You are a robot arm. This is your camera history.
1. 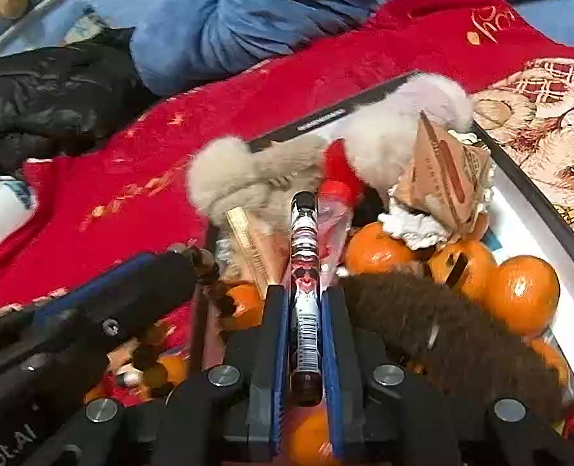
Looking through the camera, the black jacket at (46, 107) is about 72 centimetres away.
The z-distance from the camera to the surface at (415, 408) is 7 centimetres.
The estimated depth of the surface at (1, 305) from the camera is 43 centimetres.
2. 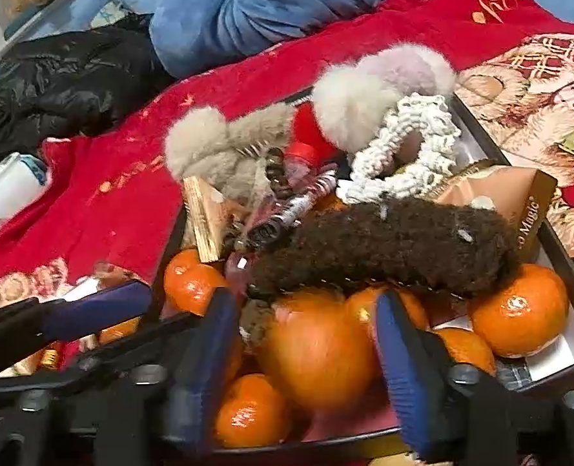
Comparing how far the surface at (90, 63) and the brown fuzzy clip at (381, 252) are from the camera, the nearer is the brown fuzzy clip at (381, 252).
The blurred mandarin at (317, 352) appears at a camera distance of 14 centimetres.
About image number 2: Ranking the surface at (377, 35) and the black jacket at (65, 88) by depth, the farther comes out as the black jacket at (65, 88).
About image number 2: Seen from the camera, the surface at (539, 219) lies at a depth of 14 centimetres.
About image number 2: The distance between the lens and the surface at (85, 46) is 82 centimetres.
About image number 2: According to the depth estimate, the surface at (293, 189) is 21 centimetres from the camera.
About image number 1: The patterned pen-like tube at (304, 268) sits 13 centimetres from the camera.
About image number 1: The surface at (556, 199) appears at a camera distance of 21 centimetres.
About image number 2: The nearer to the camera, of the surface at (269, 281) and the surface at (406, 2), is the surface at (269, 281).
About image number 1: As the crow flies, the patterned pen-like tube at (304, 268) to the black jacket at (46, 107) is 84 centimetres.
